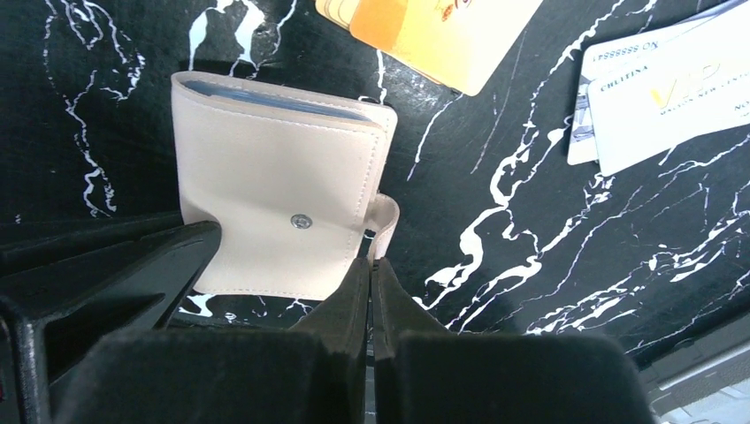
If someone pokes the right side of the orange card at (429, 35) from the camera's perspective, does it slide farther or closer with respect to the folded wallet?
closer
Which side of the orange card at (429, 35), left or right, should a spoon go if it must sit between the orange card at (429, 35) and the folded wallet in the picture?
left
